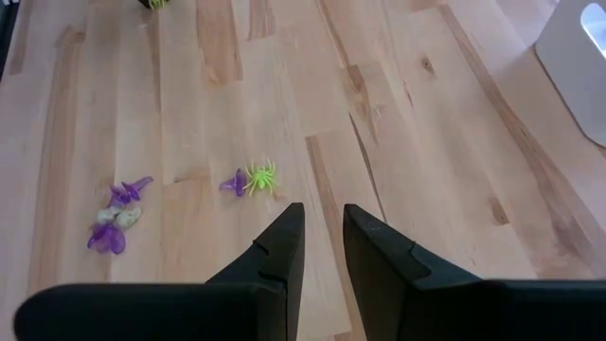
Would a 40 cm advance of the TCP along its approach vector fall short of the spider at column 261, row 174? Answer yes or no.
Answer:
no
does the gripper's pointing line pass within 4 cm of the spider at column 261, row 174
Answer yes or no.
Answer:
no
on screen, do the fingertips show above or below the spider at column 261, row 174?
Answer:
below
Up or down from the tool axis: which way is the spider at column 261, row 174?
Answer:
down
